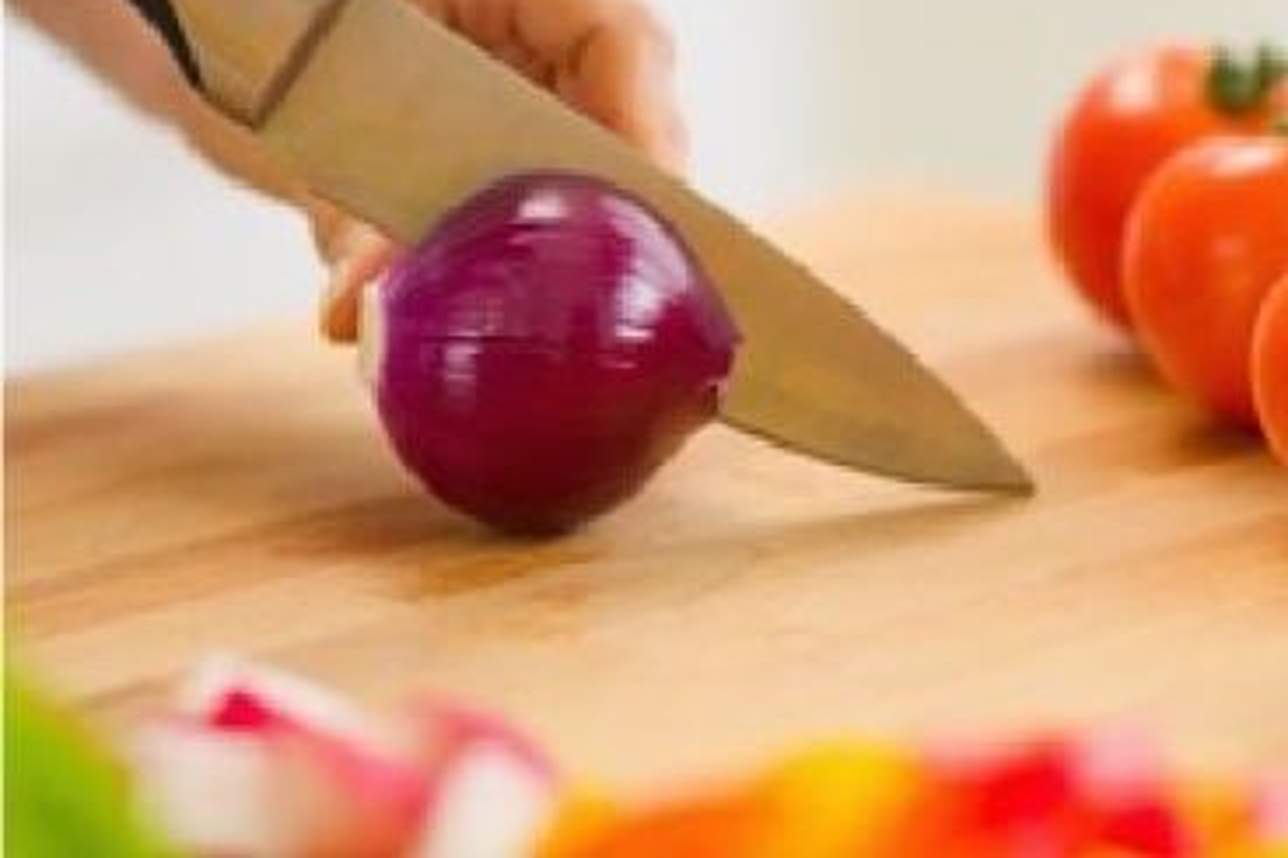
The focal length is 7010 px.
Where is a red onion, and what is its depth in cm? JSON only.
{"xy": [544, 351], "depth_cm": 137.9}
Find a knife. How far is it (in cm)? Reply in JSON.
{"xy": [470, 134], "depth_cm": 141.8}
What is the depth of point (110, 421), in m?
1.505
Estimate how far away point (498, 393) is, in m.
1.383
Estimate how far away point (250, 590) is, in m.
1.379
